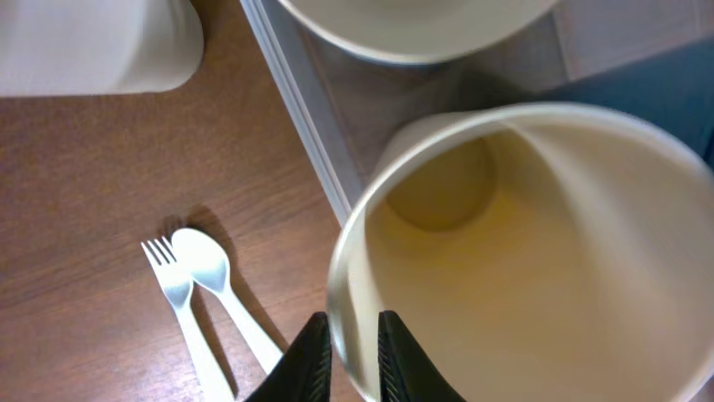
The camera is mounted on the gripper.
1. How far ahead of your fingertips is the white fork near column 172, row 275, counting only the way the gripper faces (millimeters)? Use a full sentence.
The forward distance from the fingertips along the approach axis to the white fork near column 172, row 275 is 149 mm.
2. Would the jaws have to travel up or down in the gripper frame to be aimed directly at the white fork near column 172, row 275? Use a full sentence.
To aim directly at the white fork near column 172, row 275, the end effector must shift, in its own frame, down.
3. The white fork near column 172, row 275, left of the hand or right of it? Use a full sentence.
Measured against the claw, the white fork near column 172, row 275 lies left.
